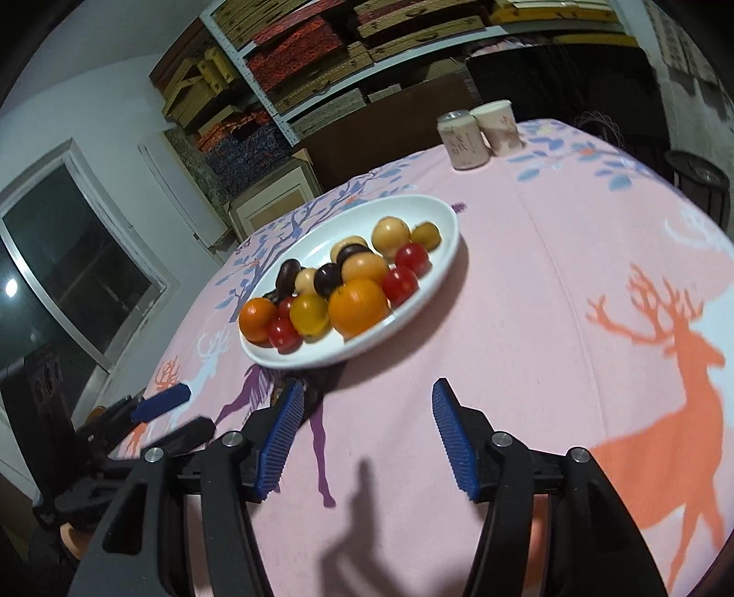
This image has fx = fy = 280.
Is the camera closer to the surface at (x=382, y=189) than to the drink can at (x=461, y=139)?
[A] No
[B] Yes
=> A
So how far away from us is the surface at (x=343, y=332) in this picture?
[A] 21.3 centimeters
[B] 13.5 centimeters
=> A
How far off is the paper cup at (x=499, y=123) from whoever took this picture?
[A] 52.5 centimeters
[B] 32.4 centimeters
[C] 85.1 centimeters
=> B
